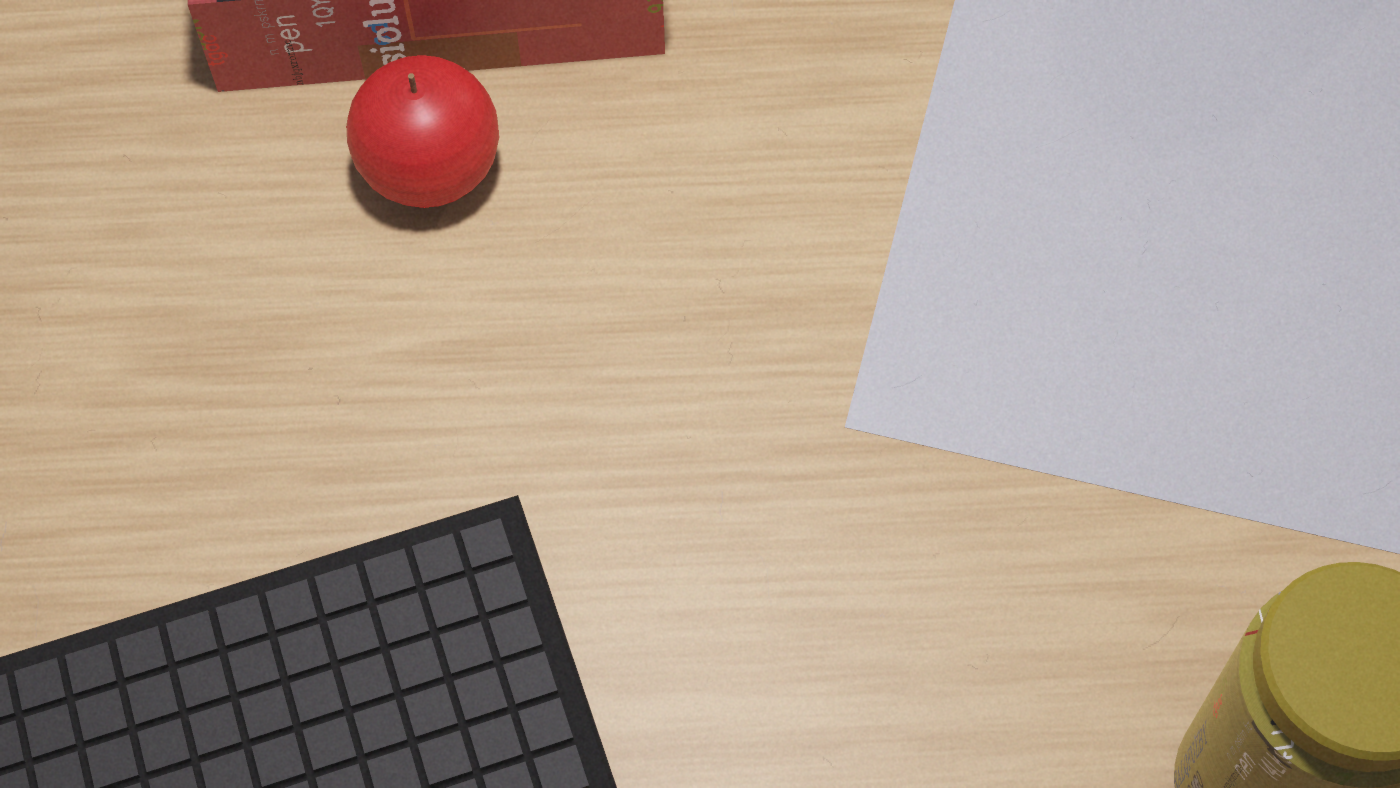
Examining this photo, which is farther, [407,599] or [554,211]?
[554,211]

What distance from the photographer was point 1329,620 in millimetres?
675

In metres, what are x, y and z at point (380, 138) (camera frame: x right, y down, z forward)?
(-0.128, -0.102, 0.867)

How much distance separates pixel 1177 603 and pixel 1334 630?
153mm

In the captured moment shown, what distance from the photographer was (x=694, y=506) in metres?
0.846

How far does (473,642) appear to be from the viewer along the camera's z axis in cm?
80.2

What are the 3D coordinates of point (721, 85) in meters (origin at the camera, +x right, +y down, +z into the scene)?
(0.009, -0.133, 0.938)

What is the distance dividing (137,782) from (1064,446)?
0.374 metres

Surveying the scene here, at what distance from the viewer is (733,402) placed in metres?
0.867

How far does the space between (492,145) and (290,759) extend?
0.263 m

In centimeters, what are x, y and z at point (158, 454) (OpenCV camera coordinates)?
(-21.4, 2.4, 85.8)

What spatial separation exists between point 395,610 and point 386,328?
0.132 m

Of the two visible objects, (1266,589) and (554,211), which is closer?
(1266,589)

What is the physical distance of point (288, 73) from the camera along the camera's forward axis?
0.931m

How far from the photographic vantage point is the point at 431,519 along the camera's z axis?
33.23 inches

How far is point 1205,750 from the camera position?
2.416 feet

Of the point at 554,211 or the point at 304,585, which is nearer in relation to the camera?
the point at 304,585

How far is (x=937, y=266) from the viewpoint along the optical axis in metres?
0.894

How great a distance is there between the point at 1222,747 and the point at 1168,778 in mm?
81

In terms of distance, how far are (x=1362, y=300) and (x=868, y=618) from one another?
0.815ft

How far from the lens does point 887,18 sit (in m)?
0.954
